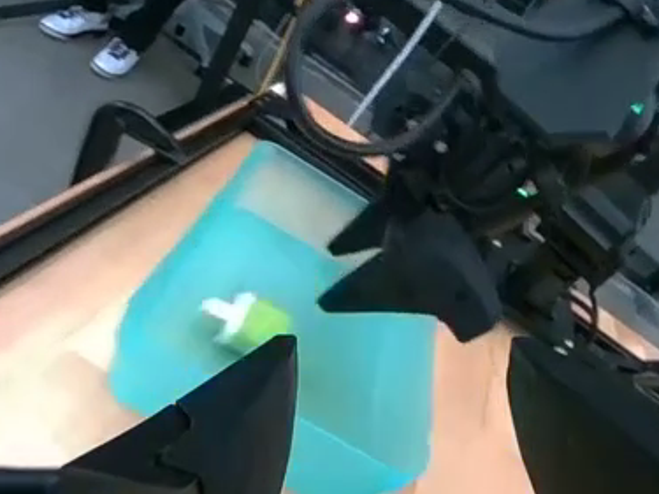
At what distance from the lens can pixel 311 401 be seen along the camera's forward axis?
39.8cm

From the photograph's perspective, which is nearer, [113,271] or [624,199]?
[113,271]

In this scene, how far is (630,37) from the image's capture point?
238 millimetres

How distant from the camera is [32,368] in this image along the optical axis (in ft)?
1.030

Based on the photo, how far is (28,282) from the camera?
35.2 cm

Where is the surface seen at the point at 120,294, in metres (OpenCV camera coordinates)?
(-0.138, 0.032, 0.380)

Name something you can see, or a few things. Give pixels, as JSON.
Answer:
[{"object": "bin", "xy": [306, 414]}]

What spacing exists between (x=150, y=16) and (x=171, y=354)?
7.096 ft

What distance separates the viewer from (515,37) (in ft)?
0.834

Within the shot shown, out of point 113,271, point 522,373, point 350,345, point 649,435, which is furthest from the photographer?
point 350,345

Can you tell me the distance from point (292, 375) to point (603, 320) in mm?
726

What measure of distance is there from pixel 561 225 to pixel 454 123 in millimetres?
320

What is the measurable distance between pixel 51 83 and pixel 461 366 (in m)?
1.876

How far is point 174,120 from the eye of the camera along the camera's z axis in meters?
2.093

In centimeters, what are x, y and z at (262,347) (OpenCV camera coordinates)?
(-1.2, 1.8, 10.0)

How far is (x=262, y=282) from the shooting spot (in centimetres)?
46.2

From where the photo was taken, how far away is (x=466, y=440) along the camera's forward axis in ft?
1.473

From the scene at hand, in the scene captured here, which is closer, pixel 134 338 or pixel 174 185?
pixel 134 338
